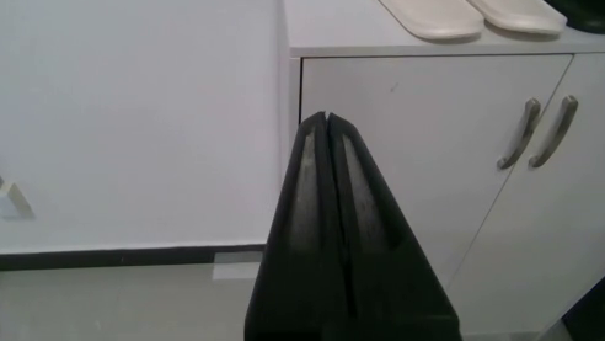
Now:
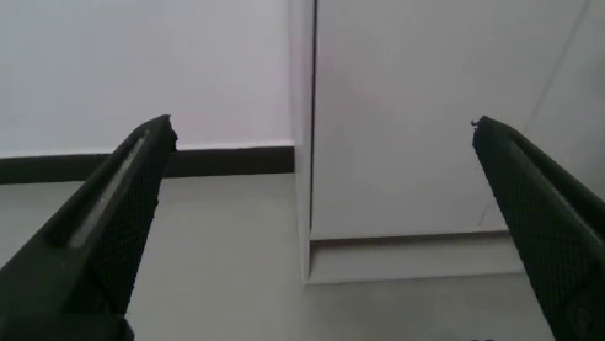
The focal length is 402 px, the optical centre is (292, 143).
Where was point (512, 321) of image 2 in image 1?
out of view
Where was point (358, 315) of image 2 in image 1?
out of view
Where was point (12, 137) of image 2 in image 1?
[49, 237]
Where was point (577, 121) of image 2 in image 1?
[473, 286]
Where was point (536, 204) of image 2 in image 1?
on the gripper
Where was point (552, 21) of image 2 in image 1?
[450, 249]
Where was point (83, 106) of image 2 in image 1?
[109, 219]
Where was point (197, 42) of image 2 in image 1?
[204, 181]
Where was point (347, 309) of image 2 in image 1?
out of view
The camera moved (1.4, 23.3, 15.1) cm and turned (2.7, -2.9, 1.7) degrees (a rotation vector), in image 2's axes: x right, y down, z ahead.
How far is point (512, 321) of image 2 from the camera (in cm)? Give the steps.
Same point in image 1: out of view, so can't triangulate
Estimated depth ~ 51.1 cm
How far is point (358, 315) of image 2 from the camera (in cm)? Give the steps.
Same point in image 1: out of view, so can't triangulate
Estimated depth ~ 51.5 cm
